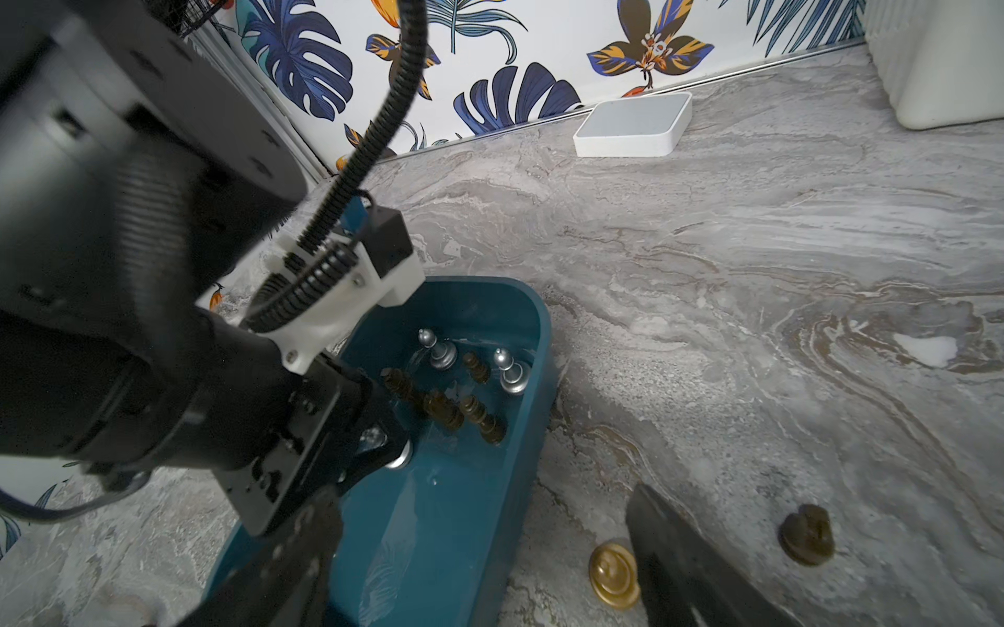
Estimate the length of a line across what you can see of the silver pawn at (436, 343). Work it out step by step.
Physical size: about 3.5 cm
Opposite edges: (430, 329), (448, 367)
Size in pixels = sqrt((448 - 430)^2 + (367 - 329)^2) = 42 px
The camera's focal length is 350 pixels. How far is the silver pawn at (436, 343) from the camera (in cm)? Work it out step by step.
Depth = focal length * physical size / size in pixels = 350 * 3.5 / 42 = 29.2 cm
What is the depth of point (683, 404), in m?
0.213
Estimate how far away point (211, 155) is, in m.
0.079
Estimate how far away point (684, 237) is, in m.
0.286
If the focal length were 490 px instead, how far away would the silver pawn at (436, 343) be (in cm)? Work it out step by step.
Depth = focal length * physical size / size in pixels = 490 * 3.5 / 42 = 40.8 cm
